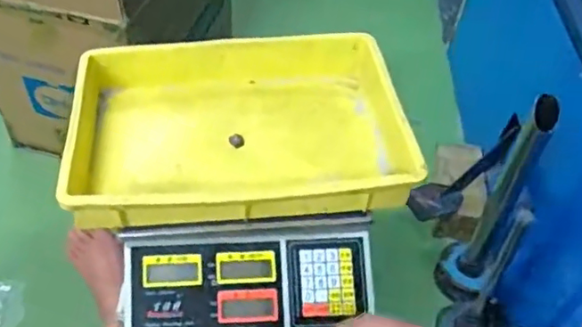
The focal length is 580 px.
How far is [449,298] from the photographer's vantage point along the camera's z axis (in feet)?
3.693

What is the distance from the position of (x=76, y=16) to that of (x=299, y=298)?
2.129 feet

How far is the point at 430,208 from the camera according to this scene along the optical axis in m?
1.121

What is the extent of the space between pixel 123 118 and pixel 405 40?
1.658m

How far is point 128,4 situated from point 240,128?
41.2 centimetres

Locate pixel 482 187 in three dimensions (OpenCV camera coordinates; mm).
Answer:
(365, 45, 1154)

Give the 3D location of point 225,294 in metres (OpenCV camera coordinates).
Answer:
(-0.069, 0.136, 0.604)

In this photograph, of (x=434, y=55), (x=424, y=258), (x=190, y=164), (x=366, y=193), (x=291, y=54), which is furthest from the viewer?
(x=434, y=55)

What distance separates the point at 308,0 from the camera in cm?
221.0

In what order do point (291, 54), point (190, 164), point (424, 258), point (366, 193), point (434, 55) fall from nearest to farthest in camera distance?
point (366, 193)
point (190, 164)
point (291, 54)
point (424, 258)
point (434, 55)

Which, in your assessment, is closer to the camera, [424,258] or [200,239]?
[200,239]

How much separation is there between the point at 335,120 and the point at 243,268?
20.2 cm

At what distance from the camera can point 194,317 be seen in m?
0.606

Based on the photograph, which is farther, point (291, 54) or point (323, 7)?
point (323, 7)

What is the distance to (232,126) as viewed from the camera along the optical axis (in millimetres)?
689

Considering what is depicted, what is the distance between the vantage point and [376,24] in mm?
2167

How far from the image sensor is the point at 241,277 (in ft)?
2.005

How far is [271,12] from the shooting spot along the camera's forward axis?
7.352 feet

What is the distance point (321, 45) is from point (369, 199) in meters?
0.234

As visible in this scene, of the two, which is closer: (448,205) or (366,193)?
(366,193)

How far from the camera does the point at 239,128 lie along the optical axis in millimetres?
687

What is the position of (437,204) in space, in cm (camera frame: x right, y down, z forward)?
(27.3, 7.6, 112.6)

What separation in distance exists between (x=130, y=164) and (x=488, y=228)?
0.628 meters
